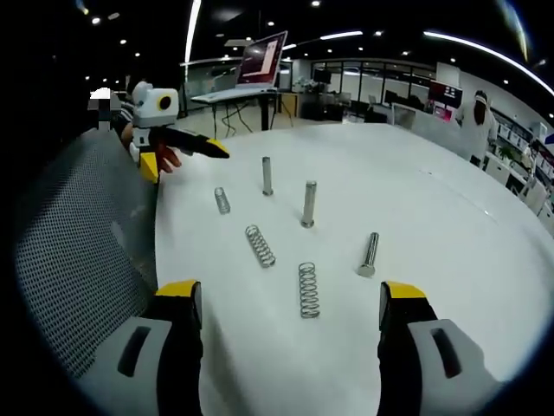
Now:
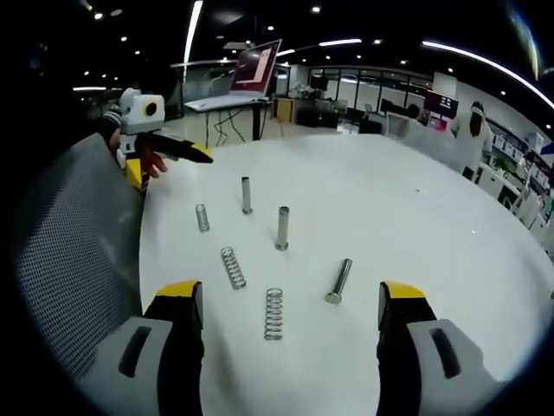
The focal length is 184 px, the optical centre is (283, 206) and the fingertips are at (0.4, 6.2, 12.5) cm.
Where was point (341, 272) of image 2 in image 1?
[370, 245]
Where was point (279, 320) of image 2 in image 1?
[314, 296]
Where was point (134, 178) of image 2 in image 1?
[149, 170]
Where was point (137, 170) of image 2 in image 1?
[152, 163]
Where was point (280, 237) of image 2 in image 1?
[306, 214]
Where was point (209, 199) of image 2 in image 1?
[227, 184]
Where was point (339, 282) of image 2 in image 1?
[370, 254]
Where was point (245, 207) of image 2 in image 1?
[265, 188]
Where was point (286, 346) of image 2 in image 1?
[322, 324]
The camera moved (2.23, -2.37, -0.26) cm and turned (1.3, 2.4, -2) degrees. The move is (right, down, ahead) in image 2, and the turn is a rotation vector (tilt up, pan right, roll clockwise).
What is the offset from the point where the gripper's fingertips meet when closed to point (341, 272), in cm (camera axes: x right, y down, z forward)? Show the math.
Match in image 1: (370, 245)
Lens distortion: small
With the camera's turn undone = (370, 245) rotated by (-1.3, -2.4, 2) degrees = (360, 251)
Shift in y = 251 − 272 = -21 px
Pixels from centre = 251 − 206 = 45 px
Depth = (focal length × move down − pixels from centre × move ahead) ÷ shift = (184 × (-2.37) − 45 × (-0.26)) ÷ (-21) = (-436.08 − (-11.7)) ÷ (-21) = -424.38 ÷ (-21) = 20.2 cm
Right of the camera ≈ 7.0 cm
Down from the camera ≈ 7.9 cm
Offset = (right, down, depth) − fingertips = (7.0, 7.9, 20.2) − (0.4, 6.2, 12.5) = (6.6, 1.7, 7.7) cm
Is that point where the fingertips would close? no
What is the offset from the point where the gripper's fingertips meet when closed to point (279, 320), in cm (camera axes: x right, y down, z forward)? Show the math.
Match in image 1: (314, 296)
Lens distortion: too large to triangulate
Depth ≈ 15.3 cm
Right of the camera ≈ -0.4 cm
Down from the camera ≈ 11.0 cm
Offset = (right, down, depth) − fingertips = (-0.4, 11.0, 15.3) − (0.4, 6.2, 12.5) = (-0.8, 4.8, 2.8) cm
Is that point where the fingertips would close? no
